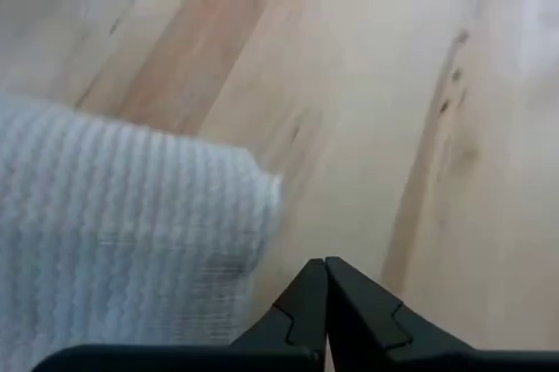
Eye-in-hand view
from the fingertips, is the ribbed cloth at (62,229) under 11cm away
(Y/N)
Y

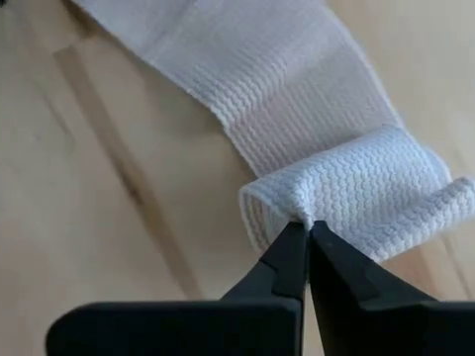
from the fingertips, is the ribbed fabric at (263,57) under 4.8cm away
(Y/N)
N

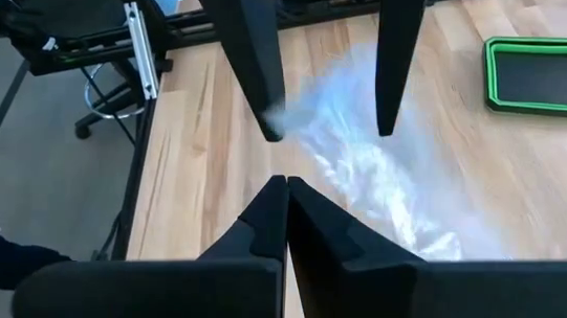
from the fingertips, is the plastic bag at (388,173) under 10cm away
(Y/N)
N

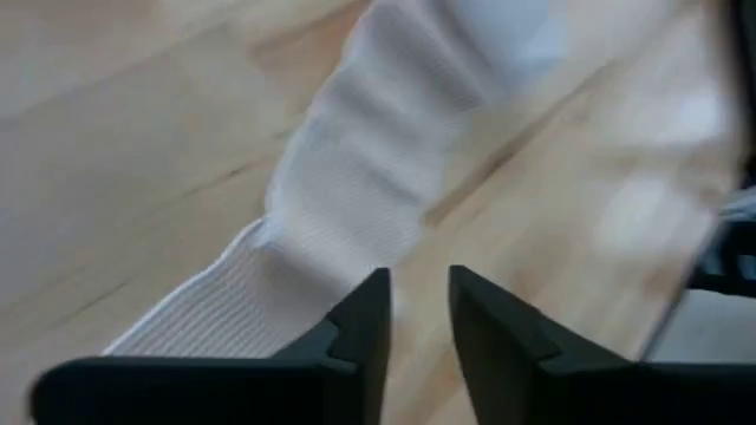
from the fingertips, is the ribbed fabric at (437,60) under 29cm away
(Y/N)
Y

